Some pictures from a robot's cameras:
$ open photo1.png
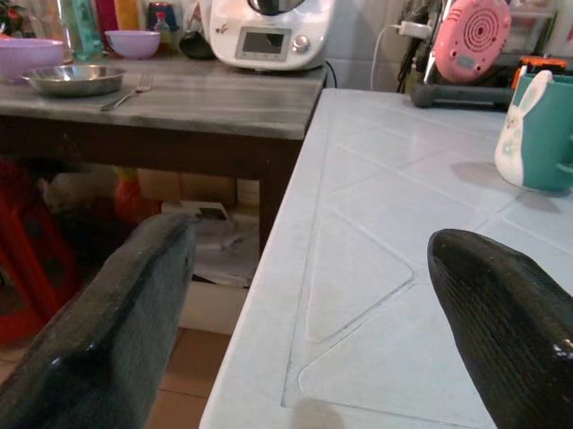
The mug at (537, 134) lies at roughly 0.299 metres from the camera.
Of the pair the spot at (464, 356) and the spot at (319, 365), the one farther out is the spot at (319, 365).
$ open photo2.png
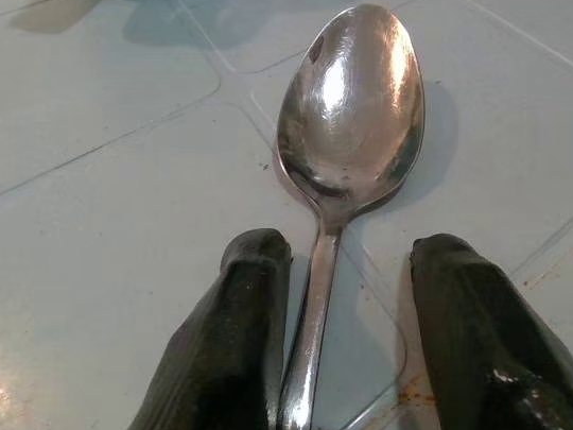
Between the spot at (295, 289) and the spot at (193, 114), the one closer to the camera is the spot at (295, 289).
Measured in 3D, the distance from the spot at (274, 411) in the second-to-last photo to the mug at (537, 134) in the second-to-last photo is 0.301 metres.
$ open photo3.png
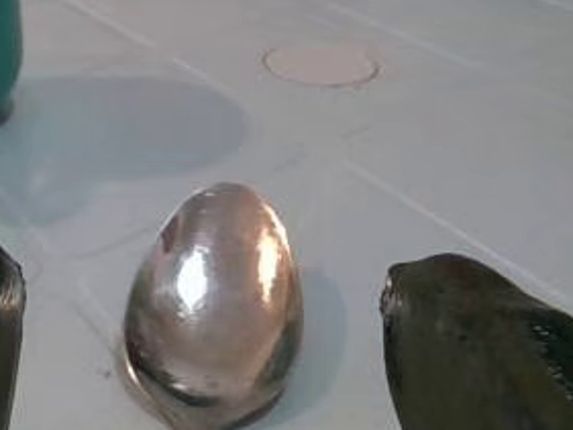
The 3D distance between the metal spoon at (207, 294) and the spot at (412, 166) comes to 0.118 metres.
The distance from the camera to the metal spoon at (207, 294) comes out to 0.179 metres.
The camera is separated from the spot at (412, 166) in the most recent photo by 0.276 metres.
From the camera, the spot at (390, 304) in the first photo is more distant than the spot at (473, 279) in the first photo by 0.115 metres.
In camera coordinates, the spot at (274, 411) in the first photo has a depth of 0.139 metres.
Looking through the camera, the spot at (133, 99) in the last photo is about 0.306 metres away.
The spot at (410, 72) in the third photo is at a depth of 0.346 metres.
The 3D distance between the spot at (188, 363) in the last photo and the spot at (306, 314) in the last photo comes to 0.044 metres.
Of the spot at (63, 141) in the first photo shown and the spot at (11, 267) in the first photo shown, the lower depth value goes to the spot at (63, 141) in the first photo shown.
